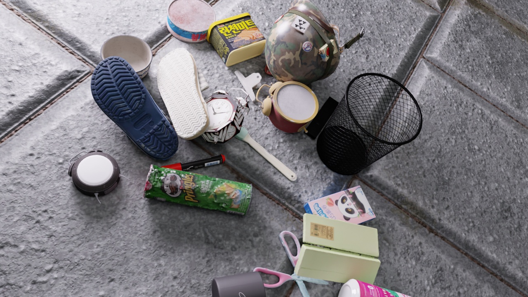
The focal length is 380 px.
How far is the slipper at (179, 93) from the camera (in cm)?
89.1
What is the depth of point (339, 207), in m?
0.88
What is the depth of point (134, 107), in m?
0.79
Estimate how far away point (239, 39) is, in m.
0.99
